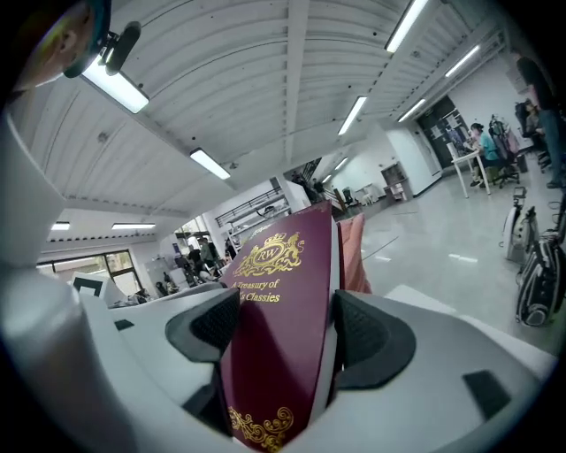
How much distance separates the camera from point (336, 122)?
(1) 10.72 meters (2) 20.53 meters (3) 5.59 meters (4) 2.92 meters
-> 4
How much distance separates the camera from point (326, 116)?
(1) 2.58 meters (2) 4.01 meters
-> 1
How much distance separates the camera from point (191, 217)?
(1) 8.80 meters (2) 4.00 meters
-> 2
How much distance separates the camera from point (327, 102)?
(1) 3.52 meters (2) 2.10 meters (3) 5.88 meters
-> 2
How much distance separates the camera from point (279, 165)?
(1) 10.29 meters (2) 6.49 meters (3) 4.10 meters
-> 3
How much distance separates the camera from point (246, 106)?
(1) 1.61 meters (2) 3.14 meters (3) 0.83 meters (4) 6.12 meters
-> 1
